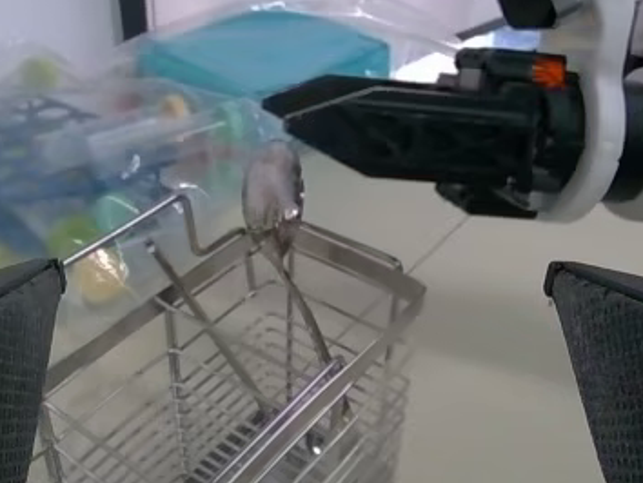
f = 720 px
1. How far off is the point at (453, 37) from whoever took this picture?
Somewhere near 32.0 in.
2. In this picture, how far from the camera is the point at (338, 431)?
Looks like 10.3 in.
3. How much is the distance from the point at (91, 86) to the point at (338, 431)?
Looks like 18.2 in.
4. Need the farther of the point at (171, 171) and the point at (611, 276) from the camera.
The point at (171, 171) is the more distant one.
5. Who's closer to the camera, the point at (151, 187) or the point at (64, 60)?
Looks like the point at (151, 187).
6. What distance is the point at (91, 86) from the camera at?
About 24.4 in.
